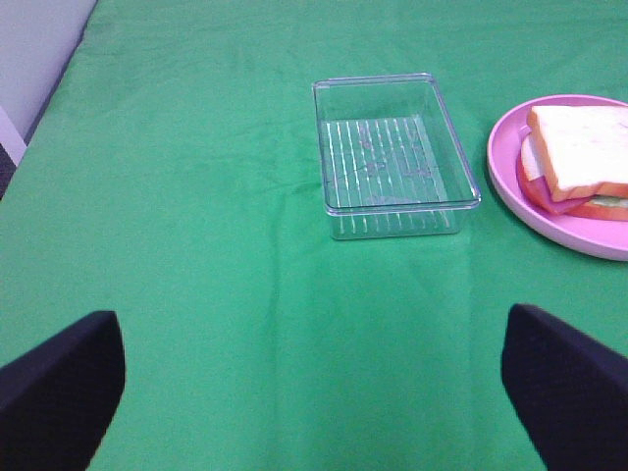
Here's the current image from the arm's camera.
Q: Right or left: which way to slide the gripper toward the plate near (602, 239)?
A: Right.
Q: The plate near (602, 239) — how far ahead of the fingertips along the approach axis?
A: 295 millimetres.
